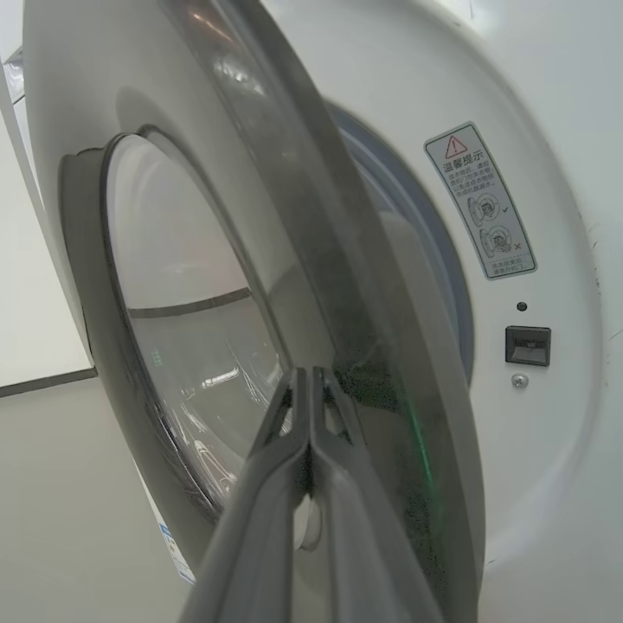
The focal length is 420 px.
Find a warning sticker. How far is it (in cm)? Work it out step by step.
Pixel: (458, 152)
Edges: (449, 132), (517, 273)
Span in pixels = √((517 − 449)² + (273 − 132)²) = 157 px
Physical span ≈ 9.3 cm
Depth = focal length × physical span / span in pixels = 420 × 9.3 / 157 = 24.9 cm
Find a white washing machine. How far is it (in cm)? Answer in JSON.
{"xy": [454, 200], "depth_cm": 26.1}
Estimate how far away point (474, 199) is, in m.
0.253
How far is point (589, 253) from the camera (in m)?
0.224
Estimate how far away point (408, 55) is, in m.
0.244
